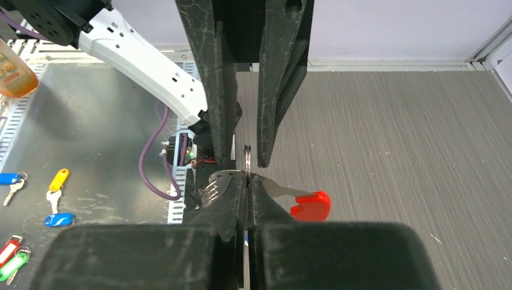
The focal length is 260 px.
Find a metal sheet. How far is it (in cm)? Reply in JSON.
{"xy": [91, 122], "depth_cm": 57.5}
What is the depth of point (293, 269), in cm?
3.1
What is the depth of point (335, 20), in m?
0.65
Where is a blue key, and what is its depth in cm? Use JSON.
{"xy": [59, 220], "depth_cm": 46.5}
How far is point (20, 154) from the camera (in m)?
0.53
